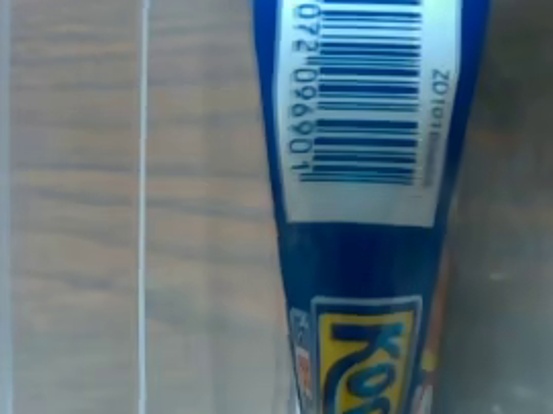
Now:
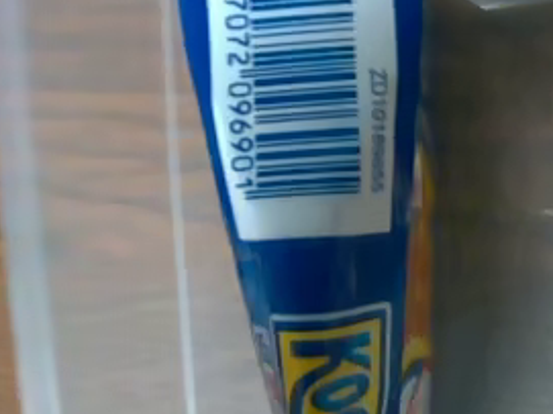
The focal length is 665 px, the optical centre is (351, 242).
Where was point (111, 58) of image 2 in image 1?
[31, 135]
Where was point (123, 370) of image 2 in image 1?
out of view
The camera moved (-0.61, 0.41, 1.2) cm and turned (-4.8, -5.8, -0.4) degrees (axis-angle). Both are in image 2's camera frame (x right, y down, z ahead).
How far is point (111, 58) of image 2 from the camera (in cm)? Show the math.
Match in image 1: (31, 135)
Lens distortion: small
Without the rotation = (31, 135) rotated by (4.8, 5.8, 0.4) degrees = (107, 81)
Disparity in y = 81 - 58 = 23 px
Pixels from centre = 81 - 242 = -161 px
Depth = (focal length · move down - pixels from centre · move ahead) / disparity = (665 · 0.41 - (-161) · 1.2) / 23 = (272.65 - (-193.2)) / 23 = 465.85 / 23 = 20.3 cm
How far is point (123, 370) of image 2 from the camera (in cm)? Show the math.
Match in image 1: out of view, so can't triangulate
Depth ≈ 22.1 cm
